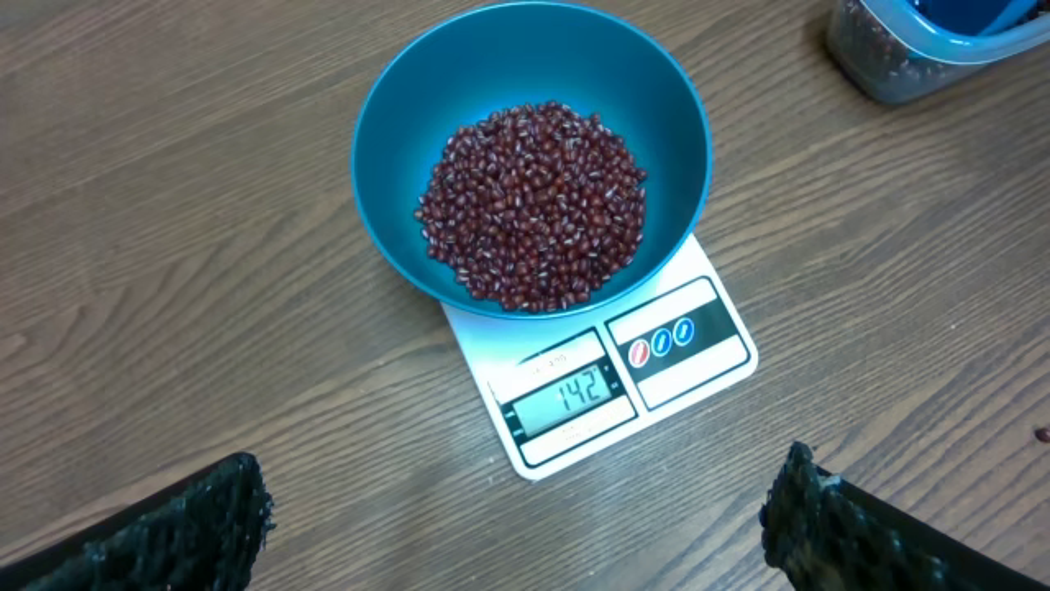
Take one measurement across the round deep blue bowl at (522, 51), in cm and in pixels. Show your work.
Physical size ≈ 16.6 cm
Edge pixels: (350, 160), (712, 160)
Size in the image = 712 − 350 = 362 px
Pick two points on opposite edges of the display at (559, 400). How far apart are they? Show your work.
Physical size ≈ 5.1 cm
Edge pixels: (520, 419), (603, 381)
Size in the image = √((603 − 520)² + (419 − 381)²) = 91 px
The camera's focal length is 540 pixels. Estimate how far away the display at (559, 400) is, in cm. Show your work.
Depth = focal length × physical size / size in the image = 540 × 5.1 / 91 = 30.3 cm
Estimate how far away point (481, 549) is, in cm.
29.0
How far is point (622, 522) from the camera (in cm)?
29.2
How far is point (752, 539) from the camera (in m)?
0.287
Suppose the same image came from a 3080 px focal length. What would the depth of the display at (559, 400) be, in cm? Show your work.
Depth = focal length × physical size / size in the image = 3080 × 5.1 / 91 = 172.6 cm
